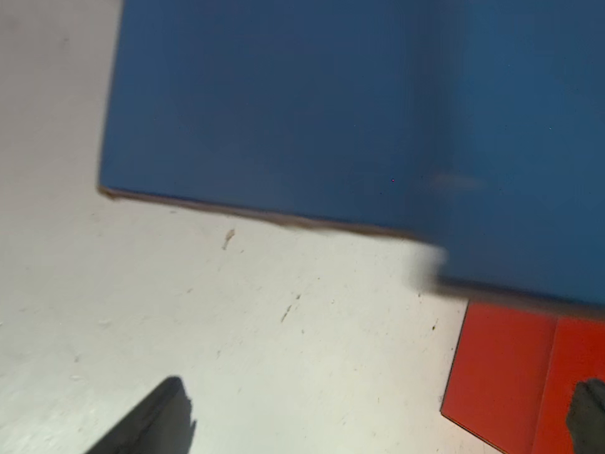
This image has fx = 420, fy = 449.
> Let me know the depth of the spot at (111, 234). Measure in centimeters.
21.1 centimeters or so.
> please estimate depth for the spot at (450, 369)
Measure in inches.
Roughly 13.5 inches from the viewpoint.
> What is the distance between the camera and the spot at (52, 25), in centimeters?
That's 18.8 centimeters.
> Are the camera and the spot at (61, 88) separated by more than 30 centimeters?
Nope.
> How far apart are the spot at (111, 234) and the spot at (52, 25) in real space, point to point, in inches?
My estimate is 3.4 inches.
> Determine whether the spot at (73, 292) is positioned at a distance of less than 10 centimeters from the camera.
Nope.
